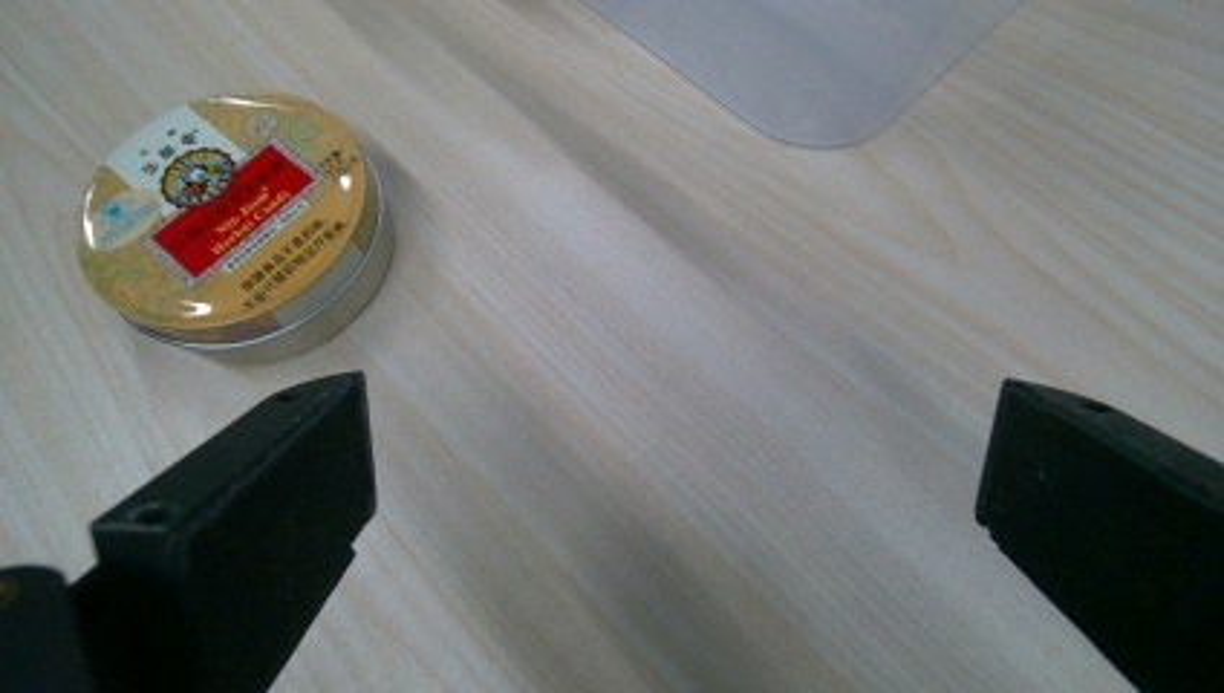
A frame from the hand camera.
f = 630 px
Input: Ignore everything else; how wide is the round candy tin, in millimeters? Tell me briefly.
Output: The round candy tin has a width of 69 mm.
Input: Please tell me the depth of the round candy tin as seen from the camera. Measure in millimeters. Tell me briefly.
Output: The round candy tin appears at a camera distance of 146 mm.
